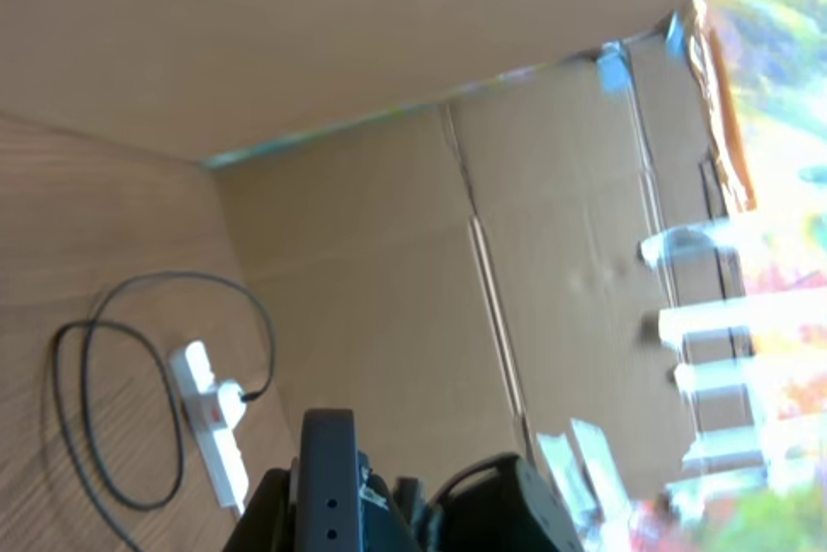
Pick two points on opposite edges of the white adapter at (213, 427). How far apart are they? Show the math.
Physical span: about 5.9 cm
Edge pixels: (195, 434), (240, 418)
Span in pixels = sqrt((240 - 195)^2 + (434 - 418)^2) = 48 px
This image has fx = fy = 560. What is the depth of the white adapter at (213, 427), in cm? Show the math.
Depth = focal length * physical span / span in pixels = 560 * 5.9 / 48 = 68.8 cm
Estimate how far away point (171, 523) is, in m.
0.555
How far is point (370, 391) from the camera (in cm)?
105.9
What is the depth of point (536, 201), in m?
0.973
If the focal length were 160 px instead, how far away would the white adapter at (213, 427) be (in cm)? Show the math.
Depth = focal length * physical span / span in pixels = 160 * 5.9 / 48 = 19.7 cm
